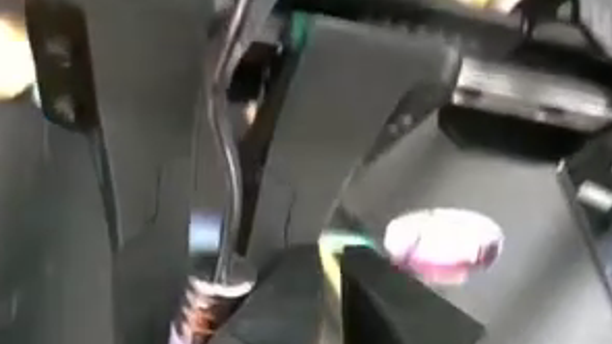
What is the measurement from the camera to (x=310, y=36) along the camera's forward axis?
10.5cm

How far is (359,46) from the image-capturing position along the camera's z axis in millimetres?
107

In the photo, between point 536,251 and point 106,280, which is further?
point 536,251

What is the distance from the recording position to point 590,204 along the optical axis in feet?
2.39

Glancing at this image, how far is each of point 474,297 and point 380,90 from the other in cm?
29.1

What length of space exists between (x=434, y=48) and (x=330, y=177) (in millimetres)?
27

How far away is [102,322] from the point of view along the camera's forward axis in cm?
24.6

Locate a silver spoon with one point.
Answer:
(268, 5)

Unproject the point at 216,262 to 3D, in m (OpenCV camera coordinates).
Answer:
(-0.014, 0.014, 0.105)

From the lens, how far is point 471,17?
0.13 meters

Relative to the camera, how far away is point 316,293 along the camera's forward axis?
0.09 meters

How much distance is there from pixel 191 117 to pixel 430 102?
0.04 meters

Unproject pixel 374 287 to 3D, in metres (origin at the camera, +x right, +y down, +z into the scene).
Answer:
(0.009, 0.015, 0.089)

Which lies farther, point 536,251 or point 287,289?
point 536,251

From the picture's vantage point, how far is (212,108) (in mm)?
106

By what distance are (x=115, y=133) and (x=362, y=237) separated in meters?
0.27

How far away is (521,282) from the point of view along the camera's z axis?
41.3 cm

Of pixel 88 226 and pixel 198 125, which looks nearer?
pixel 198 125
